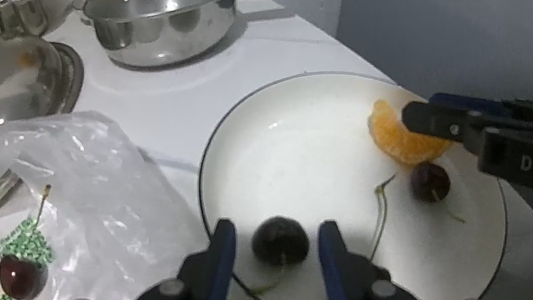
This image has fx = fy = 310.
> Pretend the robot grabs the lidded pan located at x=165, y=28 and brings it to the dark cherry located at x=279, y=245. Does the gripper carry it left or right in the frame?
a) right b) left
a
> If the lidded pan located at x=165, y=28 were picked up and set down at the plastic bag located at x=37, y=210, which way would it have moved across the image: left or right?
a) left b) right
a
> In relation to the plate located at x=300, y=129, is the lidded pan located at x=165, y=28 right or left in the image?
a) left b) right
a
